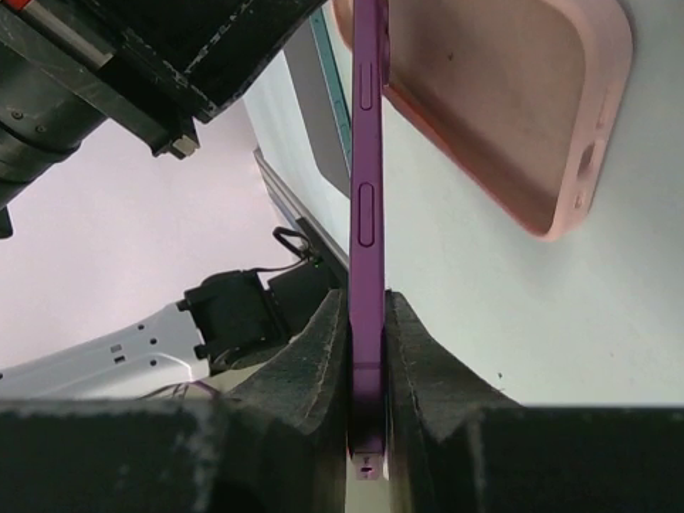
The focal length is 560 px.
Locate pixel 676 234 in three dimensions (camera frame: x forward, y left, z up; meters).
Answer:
(0.123, -0.077, 0.005)

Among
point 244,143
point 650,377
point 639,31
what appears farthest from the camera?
point 244,143

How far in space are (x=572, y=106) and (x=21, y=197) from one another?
2.412ft

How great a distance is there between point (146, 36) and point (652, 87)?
0.171m

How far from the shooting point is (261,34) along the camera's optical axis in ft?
0.738

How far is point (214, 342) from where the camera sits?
49.8 centimetres

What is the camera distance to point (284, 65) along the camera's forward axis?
404 mm

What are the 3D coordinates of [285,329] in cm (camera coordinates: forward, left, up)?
(52.1, 5.1, -6.7)

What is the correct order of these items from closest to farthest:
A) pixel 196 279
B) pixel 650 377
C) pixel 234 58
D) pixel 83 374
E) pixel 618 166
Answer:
1. pixel 618 166
2. pixel 650 377
3. pixel 234 58
4. pixel 83 374
5. pixel 196 279

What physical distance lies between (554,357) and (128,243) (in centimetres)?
69.9

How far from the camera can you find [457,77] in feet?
0.578

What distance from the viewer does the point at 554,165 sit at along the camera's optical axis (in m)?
0.147

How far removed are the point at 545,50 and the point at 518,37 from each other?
1.1 cm

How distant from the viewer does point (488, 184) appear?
0.562 feet

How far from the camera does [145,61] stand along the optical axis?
204 mm

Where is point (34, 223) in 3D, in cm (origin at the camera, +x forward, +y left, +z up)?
(73.0, 39.4, 4.4)

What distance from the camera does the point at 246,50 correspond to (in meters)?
0.226

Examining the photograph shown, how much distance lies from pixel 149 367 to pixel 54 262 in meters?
0.376

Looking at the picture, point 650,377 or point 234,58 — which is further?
point 234,58

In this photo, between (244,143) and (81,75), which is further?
(244,143)

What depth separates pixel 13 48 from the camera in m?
0.180

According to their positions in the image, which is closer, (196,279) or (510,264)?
(510,264)

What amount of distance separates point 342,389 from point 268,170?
2.224ft
